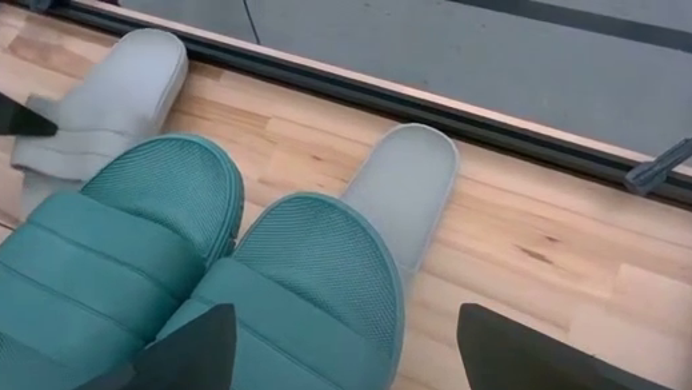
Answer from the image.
Input: Is advancing the gripper 4.1 cm too little to take its fingertips up to the teal slide located at (x=83, y=282)? Format: JSON
Output: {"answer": true}
Input: Is the grey slide located at (x=400, y=187) situated within 13 cm of the tips of the gripper's fingers, straight-line? Format: JSON
Output: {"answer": false}
Input: Need to move the gripper toward the teal slide located at (x=83, y=282) — which way sideways should it go? Format: JSON
Output: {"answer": "left"}
Input: Which vertical direction in the frame gets the grey slide located at (x=400, y=187) over to the teal slide located at (x=83, y=282)? Format: JSON
Output: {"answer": "down"}
